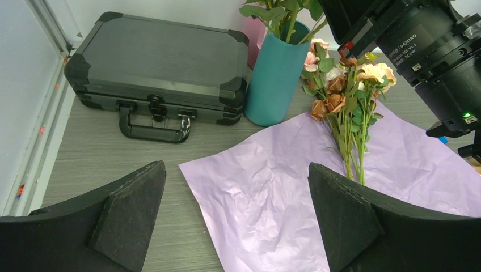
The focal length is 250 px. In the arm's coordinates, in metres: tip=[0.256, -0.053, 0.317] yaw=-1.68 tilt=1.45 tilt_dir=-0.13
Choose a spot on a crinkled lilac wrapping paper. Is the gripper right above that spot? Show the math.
Crinkled lilac wrapping paper: at (248, 181)
Going straight down, the gripper lands at: (215, 246)
Error right in the picture ≈ 0.056 m
Error up in the picture ≈ 0.119 m
Picture right, in the arm's axes = (cos(yaw), sin(yaw)) = (cos(-1.68), sin(-1.68)) = (-0.109, -0.994)
Picture up, in the arm's axes = (-sin(yaw), cos(yaw)) = (0.994, -0.109)
Move = error right × picture right + error up × picture up = 0.056 × (-0.109, -0.994) + 0.119 × (0.994, -0.109) = (0.112, -0.069) m
New position = tip + move = (0.256, -0.053) + (0.112, -0.069) = (0.368, -0.122) m
Length of the move = √(0.112² + (-0.069)²) = 0.132 m
Lined up (within 0.02 m)? 0.132 ≥ 0.02, so no
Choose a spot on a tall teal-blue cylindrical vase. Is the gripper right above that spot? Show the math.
Tall teal-blue cylindrical vase: at (278, 69)
Going straight down, the gripper lands at: (215, 246)
Error right in the picture ≈ 0.088 m
Error up in the picture ≈ 0.259 m
Picture right, in the arm's axes = (cos(yaw), sin(yaw)) = (cos(-1.68), sin(-1.68)) = (-0.109, -0.994)
Picture up, in the arm's axes = (-sin(yaw), cos(yaw)) = (0.994, -0.109)
Move = error right × picture right + error up × picture up = 0.088 × (-0.109, -0.994) + 0.259 × (0.994, -0.109) = (0.248, -0.116) m
New position = tip + move = (0.256, -0.053) + (0.248, -0.116) = (0.504, -0.169) m
Length of the move = √(0.248² + (-0.116)²) = 0.274 m
Lined up (within 0.02 m)? 0.274 ≥ 0.02, so no
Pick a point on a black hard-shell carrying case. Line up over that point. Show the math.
Black hard-shell carrying case: at (157, 68)
Going straight down, the gripper lands at: (215, 246)
Error right in the picture ≈ -0.127 m
Error up in the picture ≈ 0.296 m
Picture right, in the arm's axes = (cos(yaw), sin(yaw)) = (cos(-1.68), sin(-1.68)) = (-0.109, -0.994)
Picture up, in the arm's axes = (-sin(yaw), cos(yaw)) = (0.994, -0.109)
Move = error right × picture right + error up × picture up = -0.127 × (-0.109, -0.994) + 0.296 × (0.994, -0.109) = (0.308, 0.094) m
New position = tip + move = (0.256, -0.053) + (0.308, 0.094) = (0.564, 0.041) m
Length of the move = √(0.308² + 0.094²) = 0.322 m
Already lined up (within 0.02 m)? 0.322 ≥ 0.02, so no
